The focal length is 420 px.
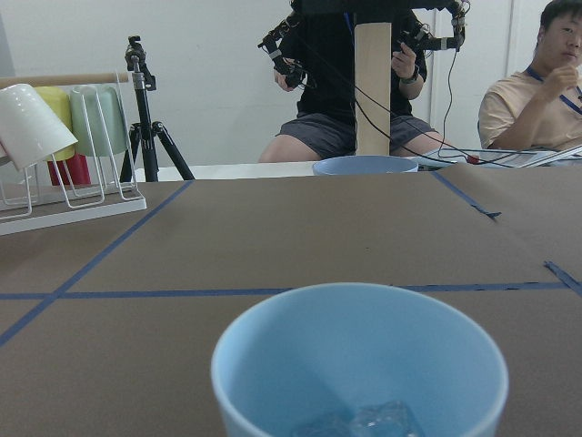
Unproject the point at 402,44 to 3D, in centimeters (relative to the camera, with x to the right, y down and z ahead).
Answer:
(36.9, -58.7, 140.6)

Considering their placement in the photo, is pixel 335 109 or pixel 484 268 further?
pixel 335 109

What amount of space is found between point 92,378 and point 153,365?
3.4cm

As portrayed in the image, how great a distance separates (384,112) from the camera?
1.240m

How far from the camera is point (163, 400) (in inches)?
8.80

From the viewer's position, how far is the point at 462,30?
1264 millimetres

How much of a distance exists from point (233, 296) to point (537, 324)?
210 mm

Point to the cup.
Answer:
(358,355)

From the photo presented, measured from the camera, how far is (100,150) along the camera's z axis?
1.850 feet

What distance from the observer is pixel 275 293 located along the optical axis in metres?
0.328

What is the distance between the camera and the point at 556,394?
211mm

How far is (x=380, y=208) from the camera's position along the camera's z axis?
517 mm

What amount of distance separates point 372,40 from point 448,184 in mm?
730

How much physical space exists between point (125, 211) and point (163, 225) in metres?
0.089

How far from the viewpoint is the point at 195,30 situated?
2350mm

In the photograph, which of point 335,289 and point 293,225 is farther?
point 293,225

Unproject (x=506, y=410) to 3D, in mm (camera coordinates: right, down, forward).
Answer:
(104, 91, 204)
